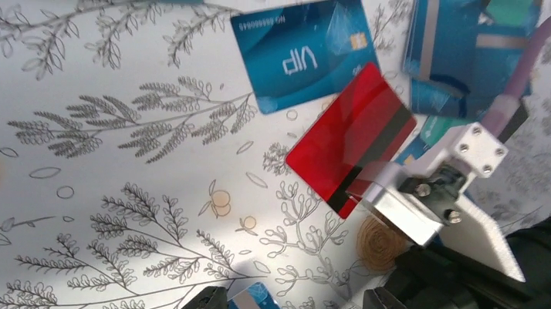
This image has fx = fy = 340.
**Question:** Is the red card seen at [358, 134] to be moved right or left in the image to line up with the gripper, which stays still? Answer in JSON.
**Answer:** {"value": "left"}

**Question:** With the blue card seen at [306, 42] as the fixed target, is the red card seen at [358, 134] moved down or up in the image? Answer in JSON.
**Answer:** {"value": "up"}

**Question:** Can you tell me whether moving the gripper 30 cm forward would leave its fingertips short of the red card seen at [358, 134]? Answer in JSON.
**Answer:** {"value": false}

